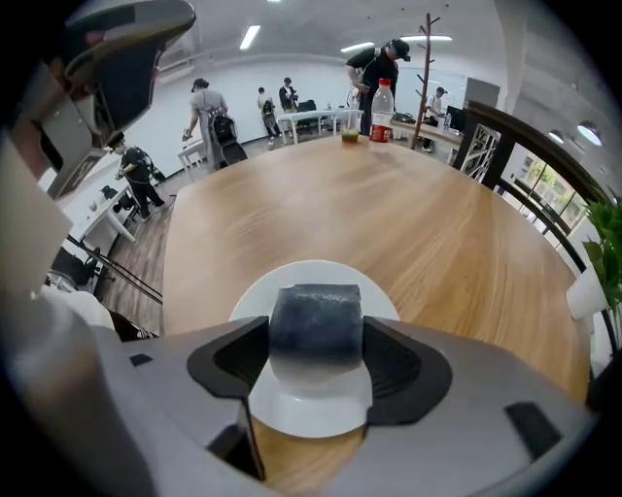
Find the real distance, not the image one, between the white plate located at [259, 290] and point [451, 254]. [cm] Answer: 24.5 cm
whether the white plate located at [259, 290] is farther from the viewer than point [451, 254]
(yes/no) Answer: No
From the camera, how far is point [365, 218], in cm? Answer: 21.3 cm
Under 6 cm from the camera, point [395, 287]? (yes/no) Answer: No
